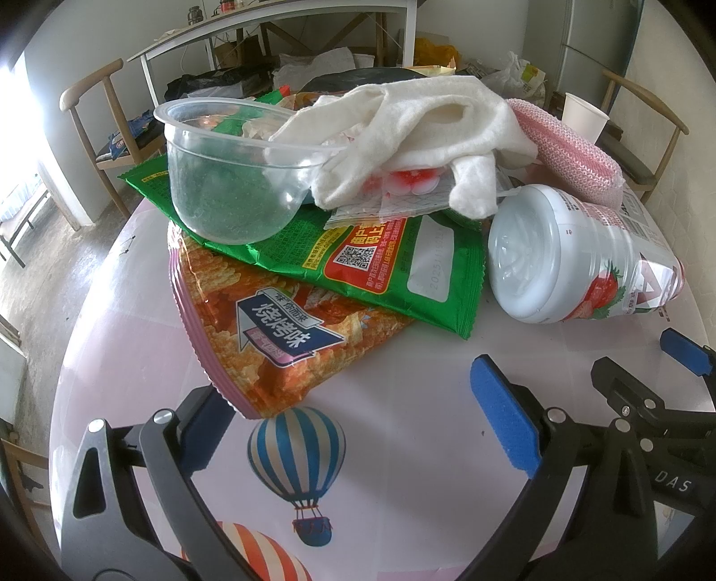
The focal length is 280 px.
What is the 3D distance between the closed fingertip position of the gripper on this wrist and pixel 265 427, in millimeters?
80

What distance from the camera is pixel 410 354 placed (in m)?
0.180

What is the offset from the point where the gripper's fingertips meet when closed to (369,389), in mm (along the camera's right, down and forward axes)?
(7, 29, 33)

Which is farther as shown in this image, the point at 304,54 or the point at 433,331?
the point at 304,54

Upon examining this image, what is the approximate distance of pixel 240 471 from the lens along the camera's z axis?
12.8cm

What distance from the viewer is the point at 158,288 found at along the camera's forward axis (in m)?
0.218

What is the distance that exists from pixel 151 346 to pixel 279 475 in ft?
0.504

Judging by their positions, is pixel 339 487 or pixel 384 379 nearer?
pixel 339 487

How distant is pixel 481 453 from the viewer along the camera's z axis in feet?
0.442

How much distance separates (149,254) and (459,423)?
340 mm

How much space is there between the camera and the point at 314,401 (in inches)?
6.26

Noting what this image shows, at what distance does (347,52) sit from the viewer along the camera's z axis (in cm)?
101.3

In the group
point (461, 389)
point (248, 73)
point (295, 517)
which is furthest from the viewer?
point (248, 73)

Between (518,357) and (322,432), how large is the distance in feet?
0.485

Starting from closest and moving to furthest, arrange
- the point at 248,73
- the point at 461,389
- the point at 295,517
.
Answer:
the point at 295,517
the point at 461,389
the point at 248,73

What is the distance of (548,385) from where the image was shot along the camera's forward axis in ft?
0.518

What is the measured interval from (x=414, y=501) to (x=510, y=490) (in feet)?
0.212

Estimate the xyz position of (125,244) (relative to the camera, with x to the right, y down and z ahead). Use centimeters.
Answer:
(-30.3, -5.5, 25.9)

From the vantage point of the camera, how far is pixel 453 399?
157 millimetres

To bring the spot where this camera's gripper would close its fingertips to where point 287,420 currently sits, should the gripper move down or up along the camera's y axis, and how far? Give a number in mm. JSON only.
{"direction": "down", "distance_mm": 47}

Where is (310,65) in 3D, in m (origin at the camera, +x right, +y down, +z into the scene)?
(-0.232, -1.065, 0.992)

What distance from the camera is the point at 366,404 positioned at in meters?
0.157

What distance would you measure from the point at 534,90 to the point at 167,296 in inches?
77.37

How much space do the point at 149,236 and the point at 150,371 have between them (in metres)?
0.186

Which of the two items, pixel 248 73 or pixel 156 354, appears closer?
pixel 156 354

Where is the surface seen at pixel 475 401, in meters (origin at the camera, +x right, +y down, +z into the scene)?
(0.075, 0.075, 0.156)

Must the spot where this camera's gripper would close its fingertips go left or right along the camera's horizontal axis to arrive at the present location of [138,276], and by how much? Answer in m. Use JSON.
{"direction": "left", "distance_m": 0.239}
